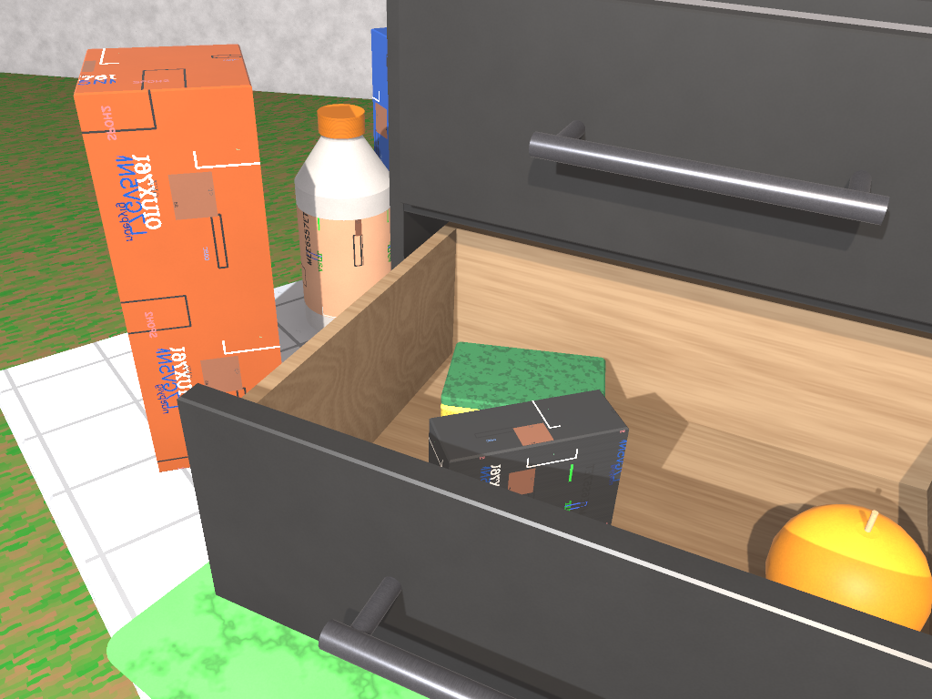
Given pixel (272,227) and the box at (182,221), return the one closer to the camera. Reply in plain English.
Going with the box at (182,221).

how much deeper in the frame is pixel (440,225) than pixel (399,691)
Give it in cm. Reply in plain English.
It's 15.8 centimeters farther away.

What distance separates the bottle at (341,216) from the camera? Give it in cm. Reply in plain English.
Around 52.6 centimeters.

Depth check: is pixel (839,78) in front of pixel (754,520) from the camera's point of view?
Yep

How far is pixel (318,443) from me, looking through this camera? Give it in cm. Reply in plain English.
It's 29.1 centimeters away.

